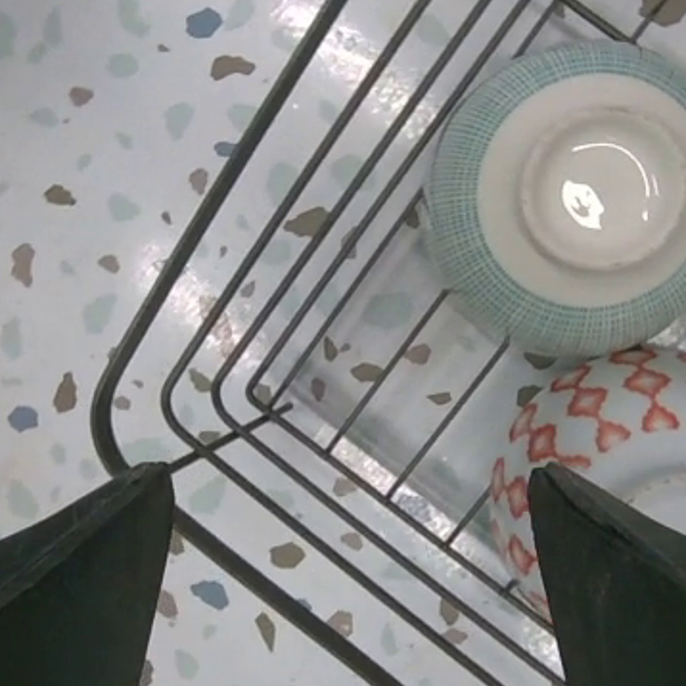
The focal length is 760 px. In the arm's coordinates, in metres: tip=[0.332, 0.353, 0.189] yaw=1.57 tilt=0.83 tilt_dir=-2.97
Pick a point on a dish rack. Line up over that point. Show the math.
Dish rack: pixel (359, 403)
Spot straight below the gripper: (426, 401)
Error right in the image ≈ -0.029 m
Error up in the image ≈ -0.001 m
Image right, in the arm's axes = (cos(yaw), sin(yaw)) = (cos(1.57), sin(1.57)) = (0.001, 1.000)
Image up, in the arm's axes = (-sin(yaw), cos(yaw)) = (-1.000, 0.001)
Move = error right · image right + error up · image up = -0.029 · (0.001, 1.000) + (-0.001) · (-1.000, 0.001) = (0.001, -0.029) m
Goal = tip + move = (0.332, 0.353) + (0.001, -0.029) = (0.333, 0.324) m
Length of the move = √(0.001² + (-0.029)²) = 0.029 m
Lined up before the move (within 0.02 m)? 0.029 ≥ 0.02, so no
